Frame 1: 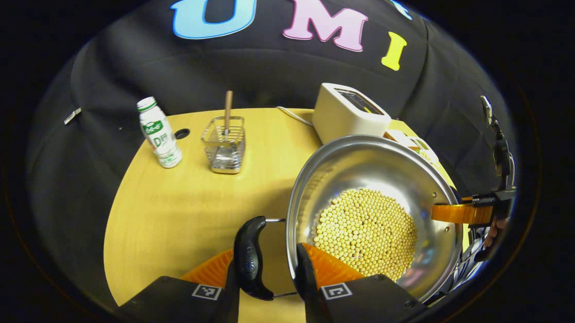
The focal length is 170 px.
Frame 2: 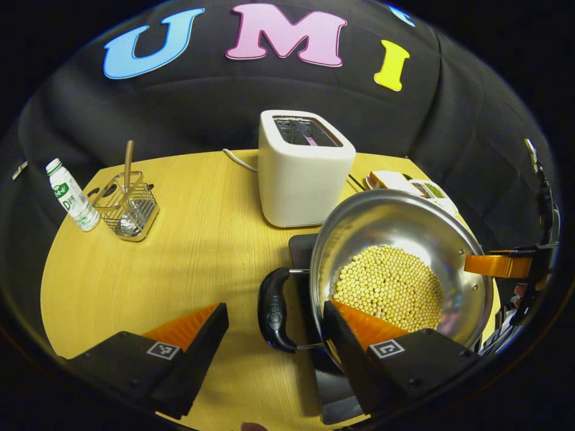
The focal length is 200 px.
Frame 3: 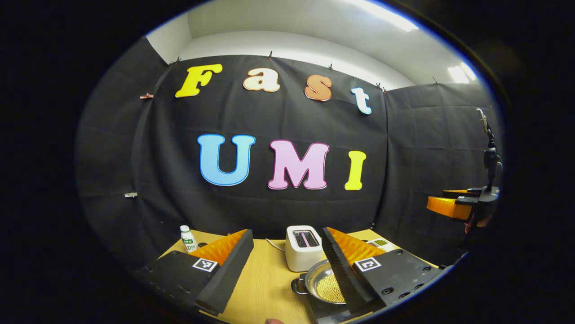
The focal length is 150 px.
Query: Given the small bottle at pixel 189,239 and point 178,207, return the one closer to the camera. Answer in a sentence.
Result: It's the small bottle at pixel 189,239.
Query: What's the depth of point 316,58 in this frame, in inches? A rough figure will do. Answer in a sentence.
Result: The depth is 36 inches.
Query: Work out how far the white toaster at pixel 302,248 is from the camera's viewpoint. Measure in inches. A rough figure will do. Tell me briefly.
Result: 16 inches.
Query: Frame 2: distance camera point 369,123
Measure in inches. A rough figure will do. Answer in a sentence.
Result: The camera is 24 inches from point 369,123.
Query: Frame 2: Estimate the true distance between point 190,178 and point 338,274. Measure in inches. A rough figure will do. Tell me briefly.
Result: About 16 inches apart.
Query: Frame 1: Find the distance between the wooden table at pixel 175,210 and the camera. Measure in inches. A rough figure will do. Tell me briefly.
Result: Maybe 10 inches.
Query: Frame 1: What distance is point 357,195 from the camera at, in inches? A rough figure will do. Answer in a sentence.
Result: Point 357,195 sits about 9 inches away.
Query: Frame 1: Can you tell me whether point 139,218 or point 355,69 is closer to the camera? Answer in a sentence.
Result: Pretty sure it's point 139,218.
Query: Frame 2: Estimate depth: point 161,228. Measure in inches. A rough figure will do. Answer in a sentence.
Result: Its depth is about 12 inches.
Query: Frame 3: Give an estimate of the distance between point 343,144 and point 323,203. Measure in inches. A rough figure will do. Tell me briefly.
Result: About 18 inches, straight-line.
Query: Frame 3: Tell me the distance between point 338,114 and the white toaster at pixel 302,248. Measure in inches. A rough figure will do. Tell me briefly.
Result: Estimated: 37 inches.
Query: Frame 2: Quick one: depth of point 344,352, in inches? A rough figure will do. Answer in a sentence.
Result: I'd say 3 inches.
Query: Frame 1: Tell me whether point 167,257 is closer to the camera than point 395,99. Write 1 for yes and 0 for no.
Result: 1
